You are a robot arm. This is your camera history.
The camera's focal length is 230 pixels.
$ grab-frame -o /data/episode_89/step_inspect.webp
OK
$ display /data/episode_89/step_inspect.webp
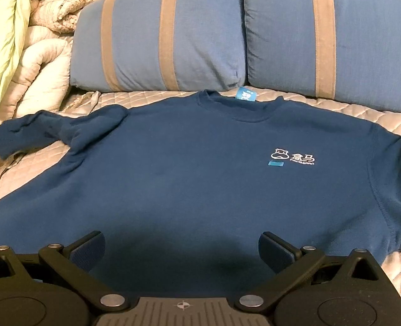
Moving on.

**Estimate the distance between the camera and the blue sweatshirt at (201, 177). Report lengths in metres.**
The depth is 0.297 metres.

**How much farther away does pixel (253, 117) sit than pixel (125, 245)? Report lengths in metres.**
Around 0.181 metres deeper.

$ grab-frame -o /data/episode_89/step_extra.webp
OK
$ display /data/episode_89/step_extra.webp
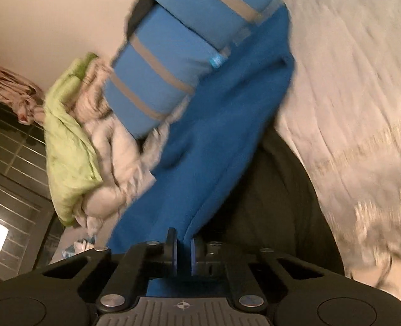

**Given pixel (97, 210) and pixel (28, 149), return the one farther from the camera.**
pixel (28, 149)

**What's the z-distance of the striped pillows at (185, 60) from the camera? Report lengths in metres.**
0.765 metres.

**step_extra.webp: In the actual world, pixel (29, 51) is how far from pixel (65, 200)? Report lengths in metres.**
Around 1.244 metres, point to point.

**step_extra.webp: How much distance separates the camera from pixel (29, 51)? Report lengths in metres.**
It's 1.256 metres away.

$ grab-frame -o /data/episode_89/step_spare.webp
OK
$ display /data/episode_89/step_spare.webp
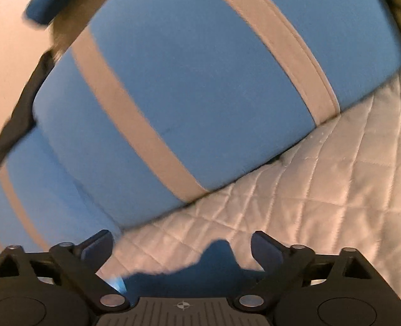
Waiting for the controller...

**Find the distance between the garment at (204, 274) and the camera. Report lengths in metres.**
0.244 metres or so.

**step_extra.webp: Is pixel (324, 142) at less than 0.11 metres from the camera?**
Nope

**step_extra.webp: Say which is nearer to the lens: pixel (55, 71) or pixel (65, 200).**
That's pixel (65, 200).

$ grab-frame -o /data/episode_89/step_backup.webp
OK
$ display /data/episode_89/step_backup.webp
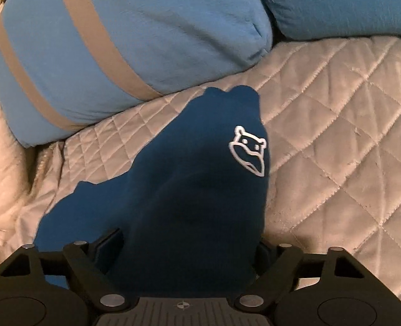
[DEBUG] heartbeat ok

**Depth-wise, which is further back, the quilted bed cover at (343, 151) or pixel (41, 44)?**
I'd go with pixel (41, 44).

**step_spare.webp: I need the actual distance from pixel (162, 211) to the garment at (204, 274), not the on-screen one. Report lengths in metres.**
Straight line: 0.155 metres.

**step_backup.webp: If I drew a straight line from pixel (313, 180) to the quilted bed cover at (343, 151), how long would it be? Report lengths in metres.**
Straight line: 0.033 metres.

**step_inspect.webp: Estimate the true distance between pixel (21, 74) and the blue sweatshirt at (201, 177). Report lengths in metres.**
Looks like 0.654 metres.

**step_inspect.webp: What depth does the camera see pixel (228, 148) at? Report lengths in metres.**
It's roughly 0.344 metres from the lens.

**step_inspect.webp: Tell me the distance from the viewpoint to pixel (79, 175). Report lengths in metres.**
It's 0.339 metres away.

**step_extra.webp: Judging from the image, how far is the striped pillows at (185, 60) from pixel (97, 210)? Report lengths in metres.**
I'd say 0.759 metres.

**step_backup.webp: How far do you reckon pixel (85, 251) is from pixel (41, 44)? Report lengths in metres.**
Looks like 0.353 metres.

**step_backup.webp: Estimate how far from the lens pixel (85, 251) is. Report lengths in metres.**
It's 0.087 metres away.

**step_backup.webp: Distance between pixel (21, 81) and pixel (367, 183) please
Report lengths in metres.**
Looks like 0.519 metres.

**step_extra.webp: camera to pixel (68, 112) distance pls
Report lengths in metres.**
It's roughly 1.056 metres from the lens.

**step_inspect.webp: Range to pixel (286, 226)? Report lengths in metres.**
Somewhere near 0.222 metres.

